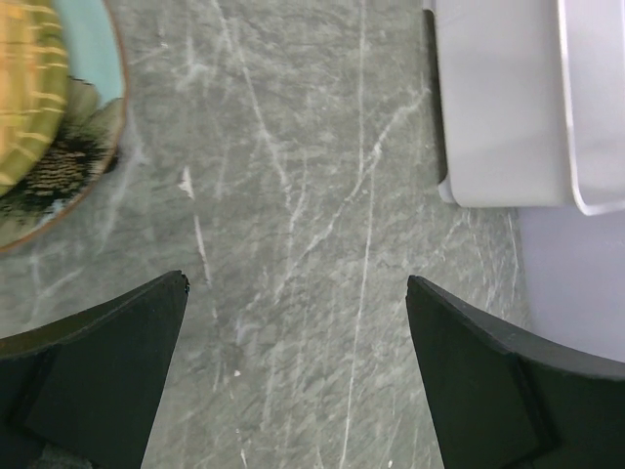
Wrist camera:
**Give the horizontal offset in the image from the fingertips to the woven plate at pixel 33,54. Reply in plain English.**
12.8 centimetres left to line up with the woven plate at pixel 33,54.

**Can you tell me the distance from the gripper's fingers to the teal plate at pixel 81,151? Reply in plain English.**
About 14.0 centimetres.

**How far to go forward till I'm level with the woven plate at pixel 33,54? Reply in plain English.**
The woven plate at pixel 33,54: 9.9 centimetres.

